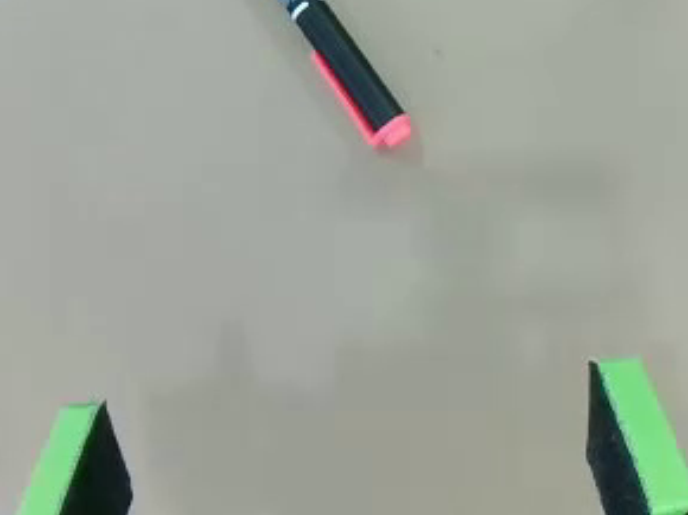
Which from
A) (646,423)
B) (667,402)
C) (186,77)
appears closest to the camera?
(646,423)

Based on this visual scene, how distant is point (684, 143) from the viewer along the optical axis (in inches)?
9.31

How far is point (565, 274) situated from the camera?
242mm

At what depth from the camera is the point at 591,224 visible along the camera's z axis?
24.1cm

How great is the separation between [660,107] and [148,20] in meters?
0.161

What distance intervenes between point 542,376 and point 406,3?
0.117m

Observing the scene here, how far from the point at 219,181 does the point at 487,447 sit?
113mm

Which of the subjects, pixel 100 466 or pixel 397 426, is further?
pixel 397 426

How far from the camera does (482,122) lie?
0.246 meters

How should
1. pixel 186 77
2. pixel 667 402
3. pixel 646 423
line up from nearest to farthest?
pixel 646 423
pixel 667 402
pixel 186 77

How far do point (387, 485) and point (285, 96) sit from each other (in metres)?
0.120

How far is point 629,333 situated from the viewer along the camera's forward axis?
0.240 m

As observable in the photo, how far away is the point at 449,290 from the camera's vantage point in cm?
24.8

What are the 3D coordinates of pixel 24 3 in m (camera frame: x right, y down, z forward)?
(-0.109, -0.084, 0.268)

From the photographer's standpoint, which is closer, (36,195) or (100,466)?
(100,466)

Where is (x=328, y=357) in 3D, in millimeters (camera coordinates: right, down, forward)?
(-5, 30, 254)

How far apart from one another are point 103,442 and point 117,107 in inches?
5.97

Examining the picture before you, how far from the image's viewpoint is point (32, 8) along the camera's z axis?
0.268 m

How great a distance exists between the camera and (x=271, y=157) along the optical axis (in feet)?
0.838

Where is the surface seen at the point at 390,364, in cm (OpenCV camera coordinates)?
(1.4, 3.1, 25.1)

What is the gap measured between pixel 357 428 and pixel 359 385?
13 mm

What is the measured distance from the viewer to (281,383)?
256 mm

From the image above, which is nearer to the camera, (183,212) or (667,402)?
(667,402)
